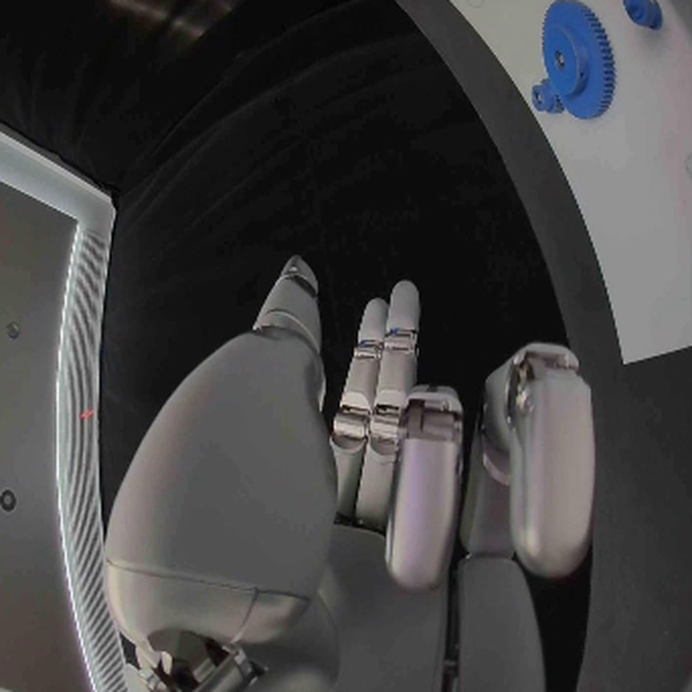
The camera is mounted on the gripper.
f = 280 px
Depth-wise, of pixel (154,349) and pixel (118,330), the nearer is pixel (154,349).
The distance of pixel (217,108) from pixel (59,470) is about 1545 millimeters.
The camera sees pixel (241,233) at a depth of 728 millimeters.
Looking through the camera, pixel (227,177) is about 804 millimeters away.
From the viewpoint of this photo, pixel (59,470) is 806 millimeters away.
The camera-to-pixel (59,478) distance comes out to 798 millimeters.
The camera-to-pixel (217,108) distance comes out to 923 millimeters.
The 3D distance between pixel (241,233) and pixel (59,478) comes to 1312 millimeters.
